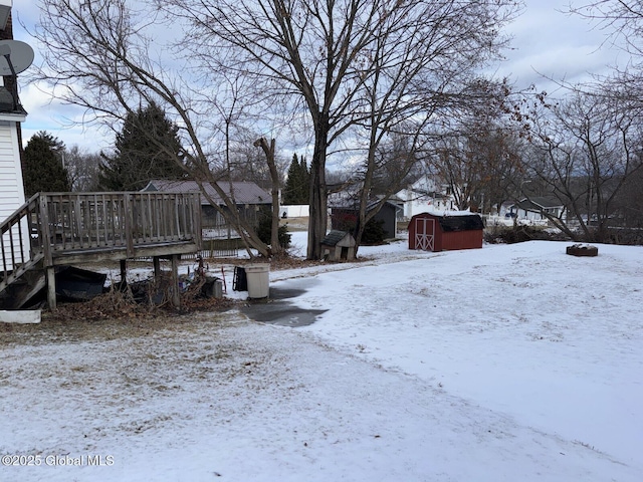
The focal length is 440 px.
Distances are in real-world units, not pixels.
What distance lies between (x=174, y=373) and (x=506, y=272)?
35.7 feet

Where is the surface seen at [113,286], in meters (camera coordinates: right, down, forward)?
(-3.78, 0.83, 7.95)

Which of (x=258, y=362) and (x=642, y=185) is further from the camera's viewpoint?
(x=642, y=185)

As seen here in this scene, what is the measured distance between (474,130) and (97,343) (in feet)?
44.7

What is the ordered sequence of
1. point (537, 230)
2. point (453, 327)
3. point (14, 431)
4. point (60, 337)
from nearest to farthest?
point (14, 431) → point (60, 337) → point (453, 327) → point (537, 230)

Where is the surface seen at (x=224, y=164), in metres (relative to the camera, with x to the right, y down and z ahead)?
(-3.80, -3.01, 17.17)

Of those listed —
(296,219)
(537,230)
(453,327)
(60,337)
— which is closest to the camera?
(60,337)

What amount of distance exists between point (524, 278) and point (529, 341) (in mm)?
5810

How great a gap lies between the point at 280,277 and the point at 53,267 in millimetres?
6142

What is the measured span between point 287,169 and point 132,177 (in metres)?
55.2

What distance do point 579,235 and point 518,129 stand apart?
48.8 feet

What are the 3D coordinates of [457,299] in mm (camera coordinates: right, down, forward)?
(3006, 1298, 9680)

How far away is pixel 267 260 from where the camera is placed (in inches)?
707

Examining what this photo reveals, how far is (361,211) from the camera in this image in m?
19.3

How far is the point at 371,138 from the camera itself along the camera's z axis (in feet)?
57.3

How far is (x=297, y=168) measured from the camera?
64938mm

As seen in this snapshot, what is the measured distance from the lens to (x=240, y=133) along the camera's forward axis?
16625mm

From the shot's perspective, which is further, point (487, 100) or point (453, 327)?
point (487, 100)

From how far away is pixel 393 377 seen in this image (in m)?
5.34

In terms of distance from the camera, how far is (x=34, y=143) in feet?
105

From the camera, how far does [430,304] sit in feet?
30.2

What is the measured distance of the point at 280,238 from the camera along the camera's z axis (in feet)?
78.6

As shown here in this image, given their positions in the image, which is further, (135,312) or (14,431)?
(135,312)
